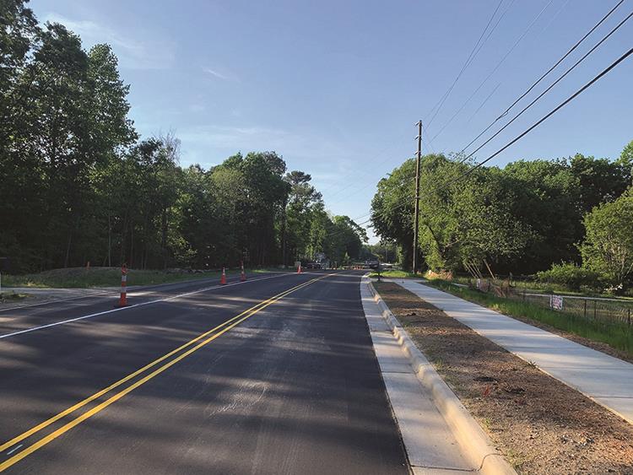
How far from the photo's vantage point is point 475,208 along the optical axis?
43812 mm

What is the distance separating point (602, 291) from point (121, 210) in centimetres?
4020

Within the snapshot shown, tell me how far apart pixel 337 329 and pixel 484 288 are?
1746 cm

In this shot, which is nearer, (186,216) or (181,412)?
(181,412)

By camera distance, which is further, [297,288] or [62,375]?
[297,288]

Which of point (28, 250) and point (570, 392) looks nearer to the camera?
point (570, 392)

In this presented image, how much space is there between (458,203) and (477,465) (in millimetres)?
41978

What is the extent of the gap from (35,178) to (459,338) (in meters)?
32.5

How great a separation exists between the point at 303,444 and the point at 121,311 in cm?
1002

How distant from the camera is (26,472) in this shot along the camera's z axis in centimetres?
380

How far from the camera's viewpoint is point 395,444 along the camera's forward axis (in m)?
4.73

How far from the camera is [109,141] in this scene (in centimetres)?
3594

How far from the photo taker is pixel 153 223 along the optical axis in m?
44.2

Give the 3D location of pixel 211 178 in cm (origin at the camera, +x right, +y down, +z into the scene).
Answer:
(-1308, -735, 5775)

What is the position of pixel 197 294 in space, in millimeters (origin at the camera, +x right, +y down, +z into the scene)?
(-4855, 2299, 18859)

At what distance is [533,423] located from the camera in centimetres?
489

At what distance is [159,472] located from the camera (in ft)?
12.7

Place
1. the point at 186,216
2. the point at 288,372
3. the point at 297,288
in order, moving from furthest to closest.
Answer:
the point at 186,216 > the point at 297,288 > the point at 288,372

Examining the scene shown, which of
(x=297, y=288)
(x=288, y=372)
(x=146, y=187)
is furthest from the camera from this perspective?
(x=146, y=187)

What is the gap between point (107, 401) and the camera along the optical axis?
5.64 meters

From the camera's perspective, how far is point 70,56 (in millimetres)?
28812

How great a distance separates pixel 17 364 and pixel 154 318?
488 cm

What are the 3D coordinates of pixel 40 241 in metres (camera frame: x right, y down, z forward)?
(-19.92, 0.30, 33.44)
